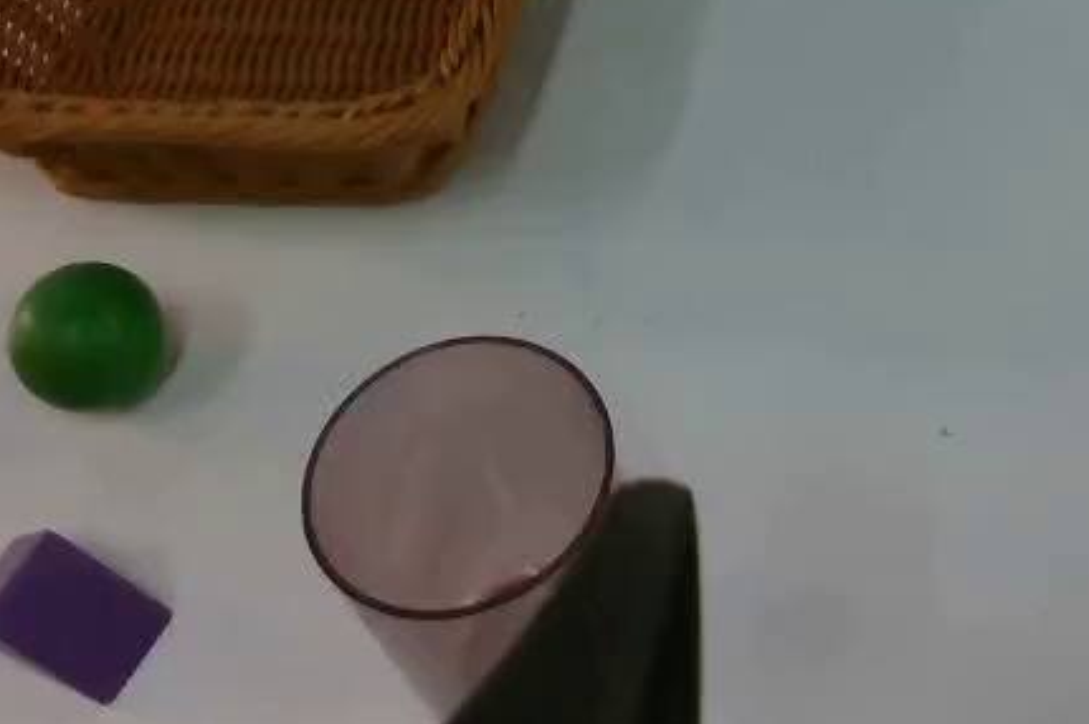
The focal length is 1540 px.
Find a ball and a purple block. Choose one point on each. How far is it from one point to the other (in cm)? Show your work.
Ball: at (89, 335), depth: about 45.3 cm
Purple block: at (62, 616), depth: about 41.3 cm
Difference in the image plane: about 7.1 cm
Depth difference = 45.3 - 41.3 = 4.0 cm
Distance = sqrt(difference in the image plane^2 + depth difference^2) = sqrt(7.1^2 + 4.0^2) = 8.1 cm
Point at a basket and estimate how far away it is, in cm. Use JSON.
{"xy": [208, 125], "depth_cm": 45.8}
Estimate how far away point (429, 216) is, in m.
0.516
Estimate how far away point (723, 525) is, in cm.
43.5
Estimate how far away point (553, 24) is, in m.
0.572
